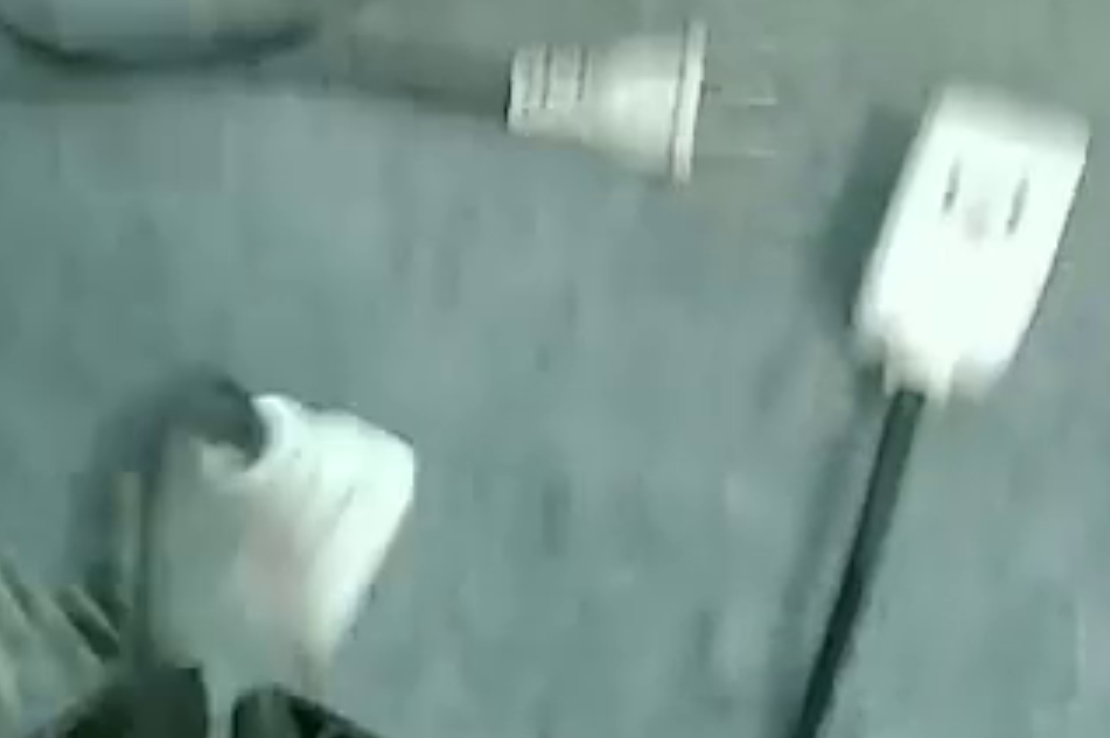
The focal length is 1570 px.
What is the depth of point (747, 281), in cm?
30.8
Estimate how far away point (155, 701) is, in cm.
11.9
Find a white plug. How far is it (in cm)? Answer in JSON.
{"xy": [989, 180], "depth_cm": 29.2}
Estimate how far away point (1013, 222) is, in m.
0.288
